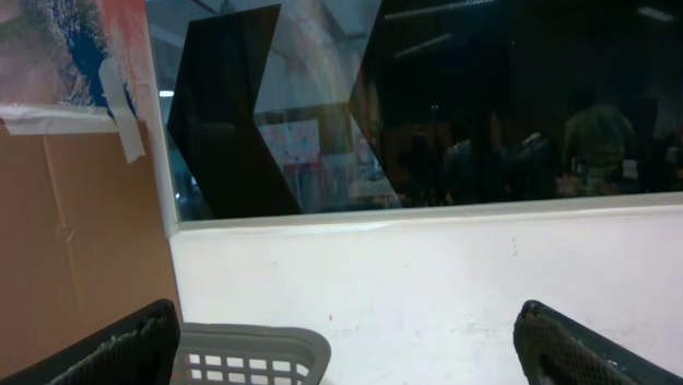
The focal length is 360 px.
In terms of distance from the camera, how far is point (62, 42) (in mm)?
569

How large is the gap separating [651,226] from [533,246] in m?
0.186

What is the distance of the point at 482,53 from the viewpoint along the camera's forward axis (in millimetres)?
629

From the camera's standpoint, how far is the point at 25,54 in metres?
0.514

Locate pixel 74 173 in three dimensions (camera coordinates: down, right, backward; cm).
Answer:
(-3.0, -42.6, -56.3)

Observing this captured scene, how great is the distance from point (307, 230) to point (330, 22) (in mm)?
400

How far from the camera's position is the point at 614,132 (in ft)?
1.995

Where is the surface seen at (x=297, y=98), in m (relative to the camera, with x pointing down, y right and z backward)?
(-0.186, -0.087, -0.709)

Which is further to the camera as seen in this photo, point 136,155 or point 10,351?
point 136,155

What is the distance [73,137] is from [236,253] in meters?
0.347

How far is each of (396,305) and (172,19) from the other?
73.9 cm

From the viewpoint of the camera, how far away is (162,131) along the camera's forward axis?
761 mm

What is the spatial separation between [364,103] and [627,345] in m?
0.641

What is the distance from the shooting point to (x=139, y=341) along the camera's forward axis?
0.082m

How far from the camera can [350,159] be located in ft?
2.318

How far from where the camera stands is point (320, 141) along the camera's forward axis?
2.338ft

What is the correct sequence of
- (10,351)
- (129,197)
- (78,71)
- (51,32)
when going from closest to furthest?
(10,351) → (51,32) → (78,71) → (129,197)

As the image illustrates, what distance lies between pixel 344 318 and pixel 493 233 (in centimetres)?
33.1

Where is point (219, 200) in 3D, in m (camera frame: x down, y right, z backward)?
(0.018, -0.267, -0.776)

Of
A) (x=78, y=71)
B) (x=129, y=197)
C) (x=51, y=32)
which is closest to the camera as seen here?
(x=51, y=32)

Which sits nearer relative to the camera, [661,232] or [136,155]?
[661,232]

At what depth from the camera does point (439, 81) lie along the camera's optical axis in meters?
0.651
